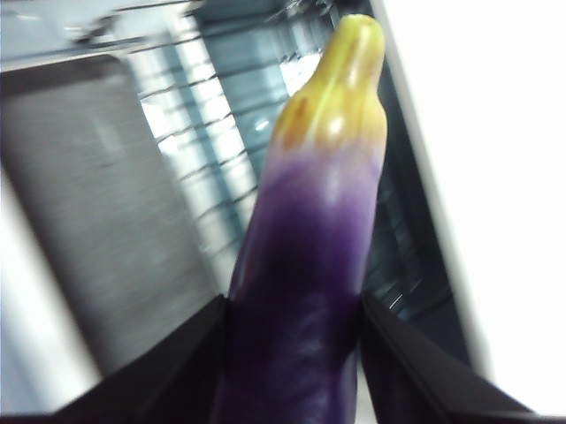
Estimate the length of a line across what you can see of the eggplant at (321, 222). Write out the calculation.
Real span ≈ 3.4 cm
Edge pixels: (252, 215), (372, 228)
Apparent span = √((372 - 252)² + (228 - 215)²) = 121 px
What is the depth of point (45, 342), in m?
0.240
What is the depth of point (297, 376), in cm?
10.1
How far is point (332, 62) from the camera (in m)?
0.112
